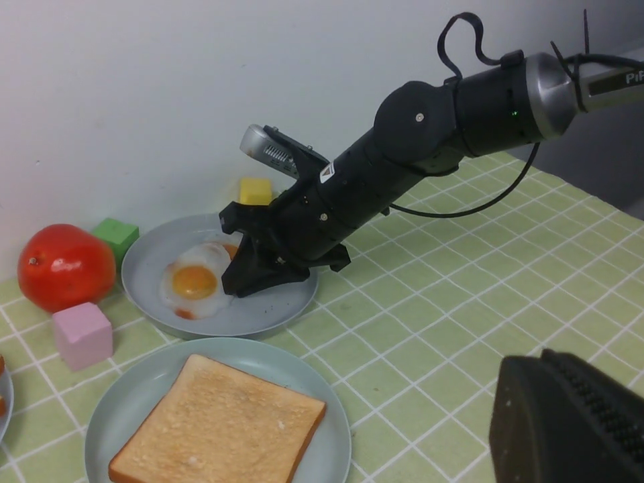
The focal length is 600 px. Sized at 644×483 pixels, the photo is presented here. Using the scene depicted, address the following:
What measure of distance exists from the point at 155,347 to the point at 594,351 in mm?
441

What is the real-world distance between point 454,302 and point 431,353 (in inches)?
3.76

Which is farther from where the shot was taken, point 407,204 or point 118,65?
point 407,204

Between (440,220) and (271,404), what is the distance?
447 mm

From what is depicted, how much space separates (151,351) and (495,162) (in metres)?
0.69

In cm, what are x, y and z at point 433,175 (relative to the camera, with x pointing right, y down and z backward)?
(8.5, -5.1, -46.8)

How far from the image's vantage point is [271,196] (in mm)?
730

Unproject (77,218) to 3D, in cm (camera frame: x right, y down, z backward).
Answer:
(-24.8, -2.3, -61.0)

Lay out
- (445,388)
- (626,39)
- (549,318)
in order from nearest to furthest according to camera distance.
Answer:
(445,388) → (549,318) → (626,39)

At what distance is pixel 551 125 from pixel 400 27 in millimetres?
448

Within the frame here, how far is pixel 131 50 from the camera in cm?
56.0

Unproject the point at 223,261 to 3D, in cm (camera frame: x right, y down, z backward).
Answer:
(-10.5, 2.2, -64.3)

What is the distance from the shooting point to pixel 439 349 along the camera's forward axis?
23.75 inches

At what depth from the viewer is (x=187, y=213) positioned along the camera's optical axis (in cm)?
70.6

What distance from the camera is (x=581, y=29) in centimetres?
112.3

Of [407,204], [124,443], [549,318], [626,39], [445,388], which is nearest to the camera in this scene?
[124,443]

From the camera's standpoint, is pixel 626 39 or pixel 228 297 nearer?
pixel 228 297

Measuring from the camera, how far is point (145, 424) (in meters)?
0.43

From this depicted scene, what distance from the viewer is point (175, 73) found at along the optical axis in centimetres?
60.4

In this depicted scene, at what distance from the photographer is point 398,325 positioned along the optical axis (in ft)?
2.05

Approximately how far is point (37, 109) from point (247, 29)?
22.9 centimetres

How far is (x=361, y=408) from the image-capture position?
0.52 m

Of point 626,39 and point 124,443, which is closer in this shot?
point 124,443
